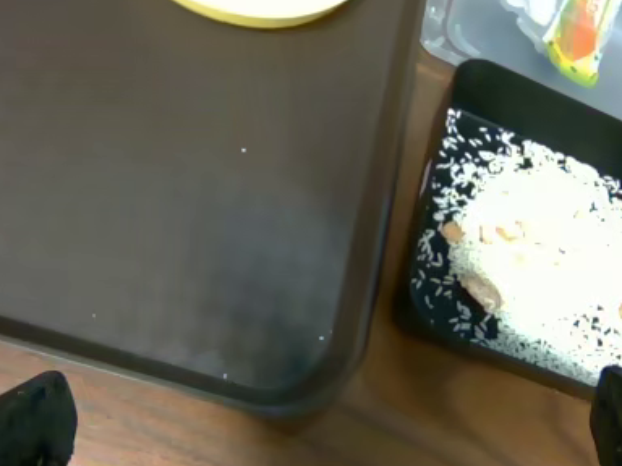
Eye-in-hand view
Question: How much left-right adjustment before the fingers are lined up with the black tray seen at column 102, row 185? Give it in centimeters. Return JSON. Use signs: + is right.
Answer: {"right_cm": -11.8}

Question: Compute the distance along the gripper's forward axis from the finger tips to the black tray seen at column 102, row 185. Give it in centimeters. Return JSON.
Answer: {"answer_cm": 18.8}

